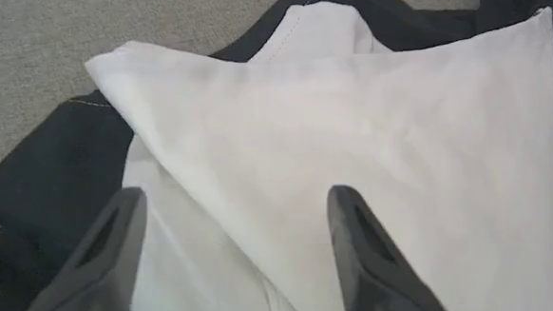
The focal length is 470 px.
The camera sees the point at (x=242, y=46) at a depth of 9.7 inches.
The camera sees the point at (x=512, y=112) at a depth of 9.4 inches.
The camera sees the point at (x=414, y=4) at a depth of 12.1 inches.
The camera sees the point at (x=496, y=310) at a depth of 7.5 inches.
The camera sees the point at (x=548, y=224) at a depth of 8.4 inches.
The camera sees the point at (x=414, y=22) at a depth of 10.5 inches.
